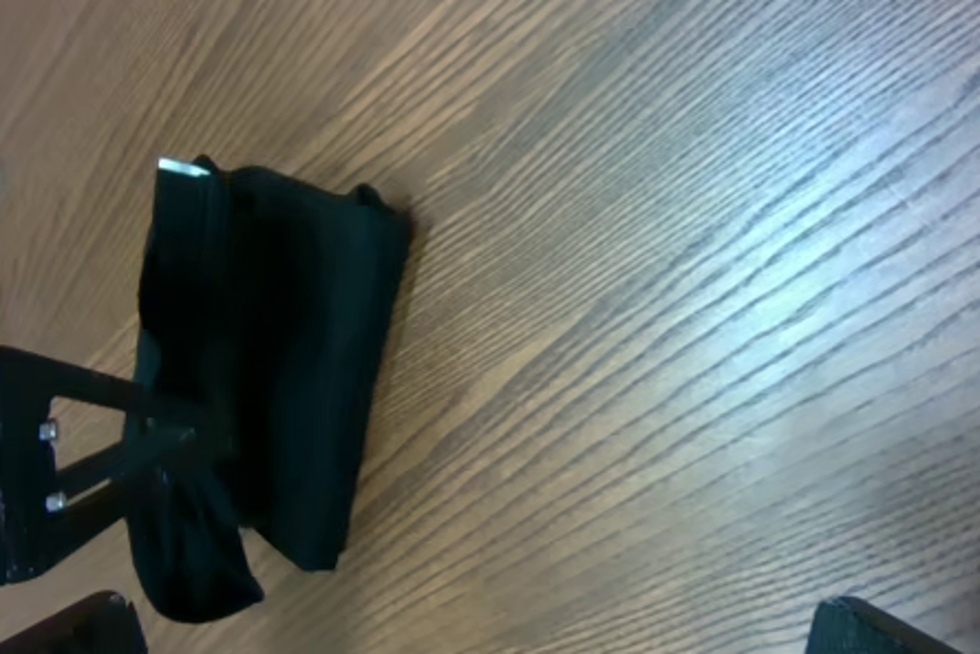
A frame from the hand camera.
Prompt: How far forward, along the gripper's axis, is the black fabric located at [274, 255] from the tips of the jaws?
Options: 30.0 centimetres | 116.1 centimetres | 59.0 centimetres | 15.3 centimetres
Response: 30.0 centimetres

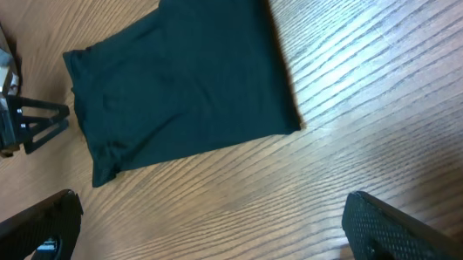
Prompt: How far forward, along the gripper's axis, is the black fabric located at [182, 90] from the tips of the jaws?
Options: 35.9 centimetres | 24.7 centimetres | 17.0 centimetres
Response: 24.7 centimetres

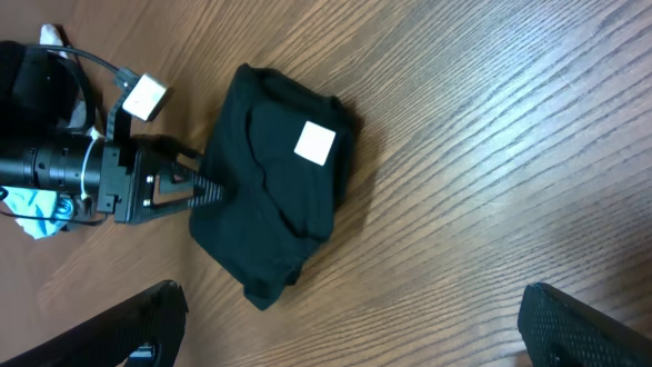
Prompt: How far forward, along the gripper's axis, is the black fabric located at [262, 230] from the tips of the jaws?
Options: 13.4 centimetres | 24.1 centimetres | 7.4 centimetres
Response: 24.1 centimetres

